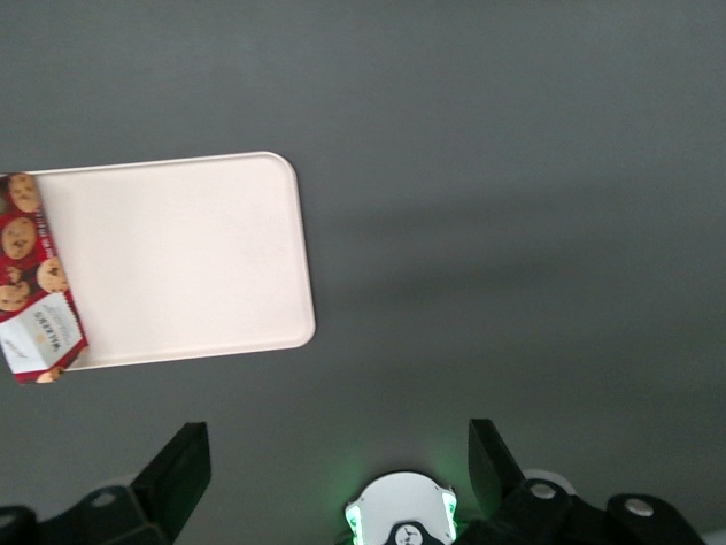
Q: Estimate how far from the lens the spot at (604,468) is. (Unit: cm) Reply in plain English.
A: The spot at (604,468) sits 72.6 cm from the camera.
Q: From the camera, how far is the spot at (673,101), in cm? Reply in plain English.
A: Measured from the camera, the spot at (673,101) is 55.0 cm away.
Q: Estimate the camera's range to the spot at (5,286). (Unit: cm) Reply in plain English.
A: Measured from the camera, the spot at (5,286) is 49.7 cm away.
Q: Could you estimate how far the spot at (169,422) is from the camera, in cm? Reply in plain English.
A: The estimated depth of the spot at (169,422) from the camera is 66.0 cm.
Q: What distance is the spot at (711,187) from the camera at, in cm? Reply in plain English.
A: From where the picture was taken, the spot at (711,187) is about 58.5 cm away.
